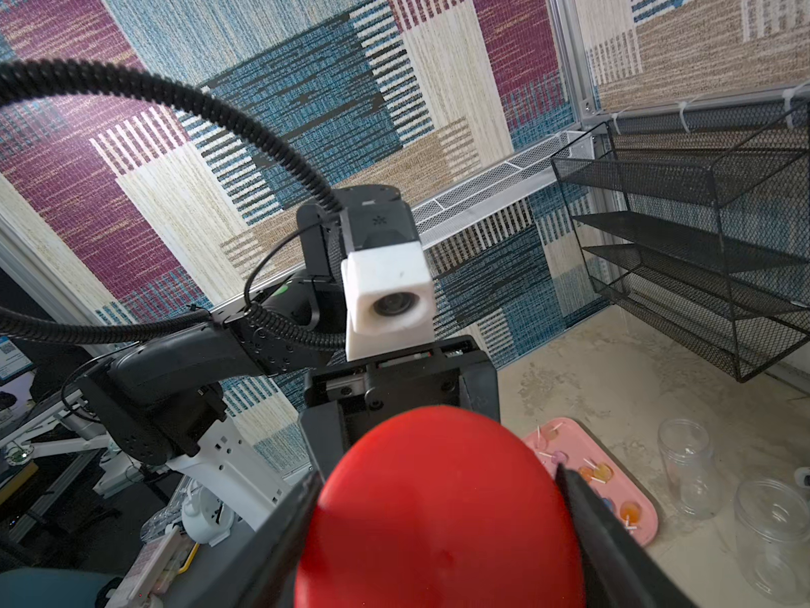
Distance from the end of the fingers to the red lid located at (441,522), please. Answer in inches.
0.8
